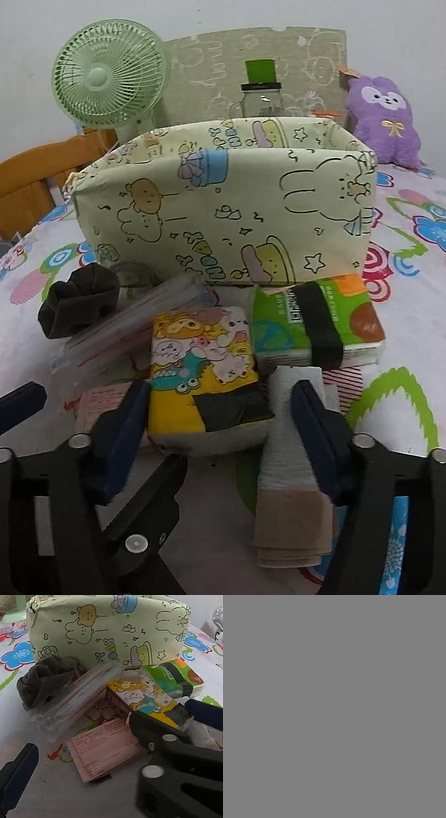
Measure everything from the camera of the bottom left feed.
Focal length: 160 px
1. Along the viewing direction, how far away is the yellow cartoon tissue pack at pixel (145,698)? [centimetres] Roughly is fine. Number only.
13
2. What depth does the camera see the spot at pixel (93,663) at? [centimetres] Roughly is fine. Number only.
19
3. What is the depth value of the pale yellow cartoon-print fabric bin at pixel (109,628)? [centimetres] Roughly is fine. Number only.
16
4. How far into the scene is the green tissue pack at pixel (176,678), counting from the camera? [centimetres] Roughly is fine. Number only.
17
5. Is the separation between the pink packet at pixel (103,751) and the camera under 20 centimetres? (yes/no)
Yes
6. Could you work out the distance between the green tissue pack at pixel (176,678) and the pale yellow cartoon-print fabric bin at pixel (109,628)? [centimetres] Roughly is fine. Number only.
9
